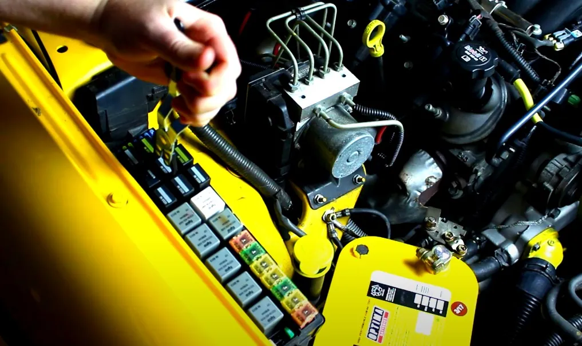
### What is the distance between the camera and the rubber hose at x=241, y=165?
95.9 cm

### How wide should I open the fingers to get around the black plastic cover at x=117, y=103?
10.0 cm

### I'm curious how wide the rubber hose at x=241, y=165 is.
2.0 cm

